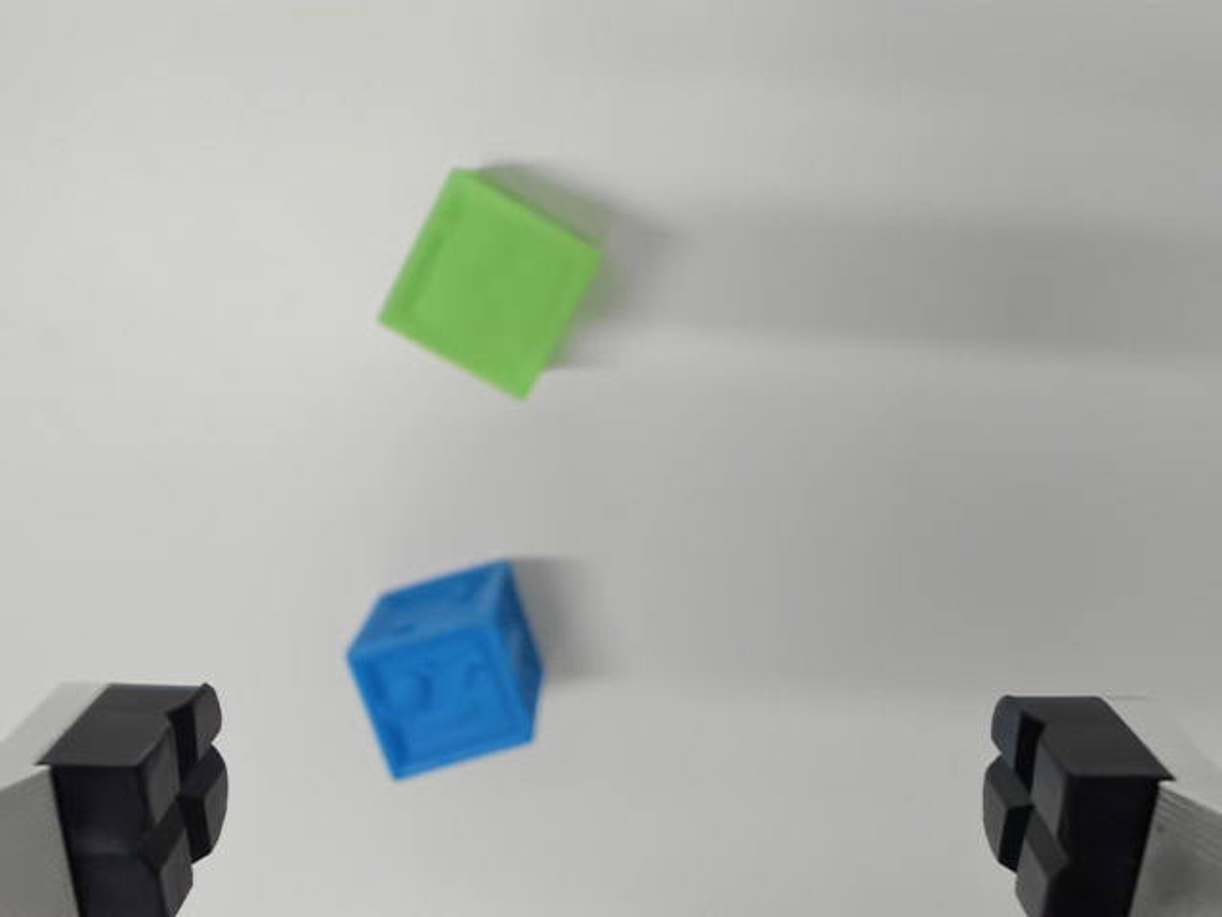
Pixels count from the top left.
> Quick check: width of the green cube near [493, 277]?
5.3 centimetres
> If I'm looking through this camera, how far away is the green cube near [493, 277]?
30.7 centimetres
